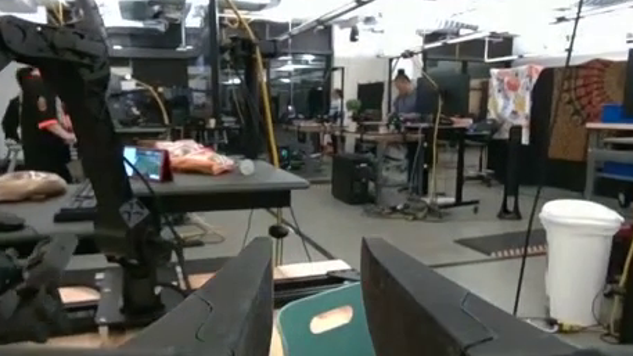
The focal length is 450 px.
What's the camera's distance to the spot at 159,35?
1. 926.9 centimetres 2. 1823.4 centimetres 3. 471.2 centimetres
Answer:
3
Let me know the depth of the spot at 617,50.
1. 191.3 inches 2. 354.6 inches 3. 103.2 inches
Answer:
1
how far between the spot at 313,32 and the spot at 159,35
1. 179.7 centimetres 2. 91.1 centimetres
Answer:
1
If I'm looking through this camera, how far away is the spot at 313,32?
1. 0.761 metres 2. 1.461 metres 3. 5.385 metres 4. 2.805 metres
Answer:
3
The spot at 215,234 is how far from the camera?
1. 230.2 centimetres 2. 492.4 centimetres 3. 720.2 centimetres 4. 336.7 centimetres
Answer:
4
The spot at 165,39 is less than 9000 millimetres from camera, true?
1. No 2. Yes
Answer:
2
